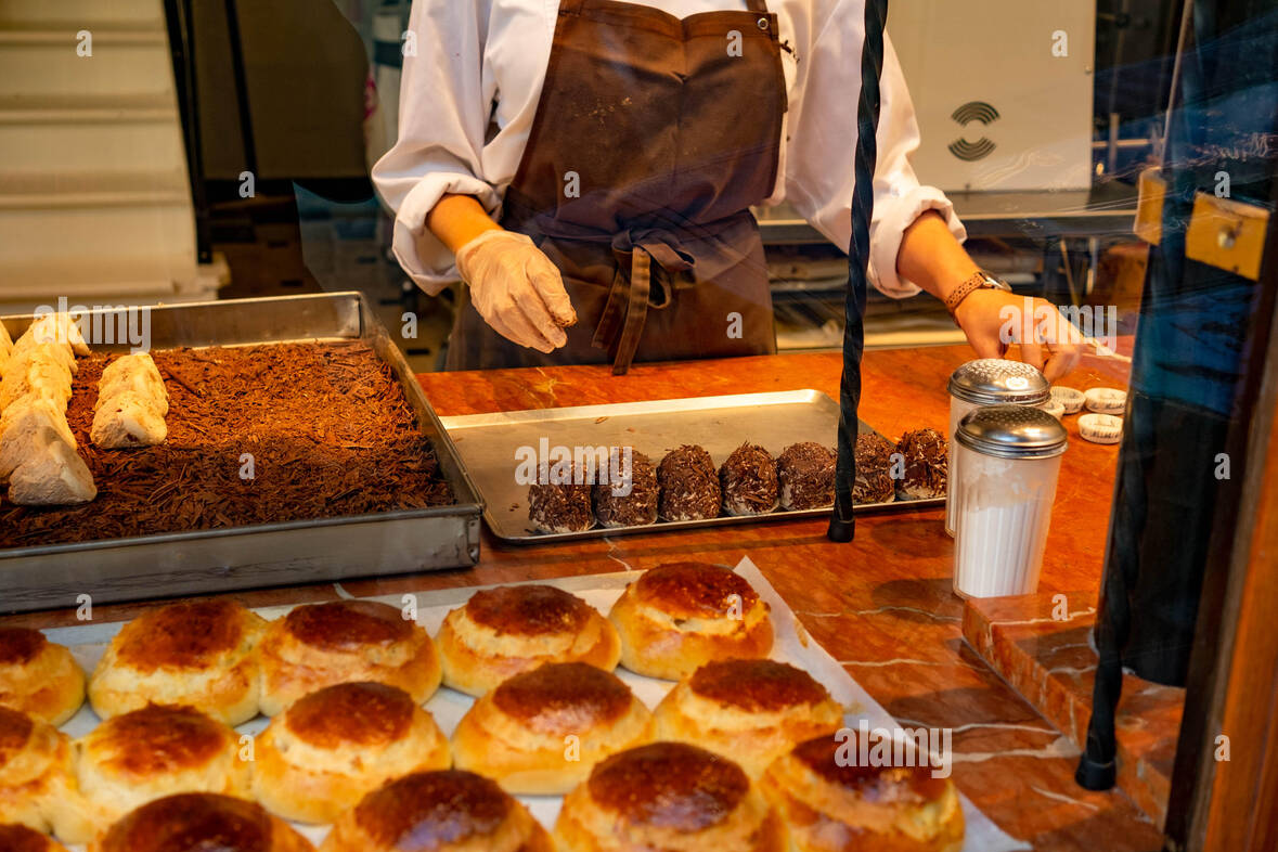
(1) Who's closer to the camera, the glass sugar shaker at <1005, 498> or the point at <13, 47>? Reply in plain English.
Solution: Looking at the glass sugar shaker at <1005, 498> and the point at <13, 47>, the camera sits closer to the glass sugar shaker at <1005, 498>.
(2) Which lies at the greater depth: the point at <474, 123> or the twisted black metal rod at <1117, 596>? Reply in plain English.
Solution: Of the point at <474, 123> and the twisted black metal rod at <1117, 596>, the one farther from the camera is the point at <474, 123>.
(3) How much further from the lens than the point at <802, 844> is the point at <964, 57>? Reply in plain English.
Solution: Relative to the camera, the point at <964, 57> is deeper than the point at <802, 844> by 2.0 ft.
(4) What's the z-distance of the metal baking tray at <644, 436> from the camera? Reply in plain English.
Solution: Along the camera's viewing axis, the metal baking tray at <644, 436> is 4.6 ft out.
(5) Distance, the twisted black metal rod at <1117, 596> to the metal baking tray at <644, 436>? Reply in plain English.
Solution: The 3D distance between the twisted black metal rod at <1117, 596> and the metal baking tray at <644, 436> comes to 1.7 ft.
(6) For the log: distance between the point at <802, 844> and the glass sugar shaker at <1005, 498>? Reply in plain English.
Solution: The glass sugar shaker at <1005, 498> lies at a distance from the point at <802, 844> of about 1.0 ft.
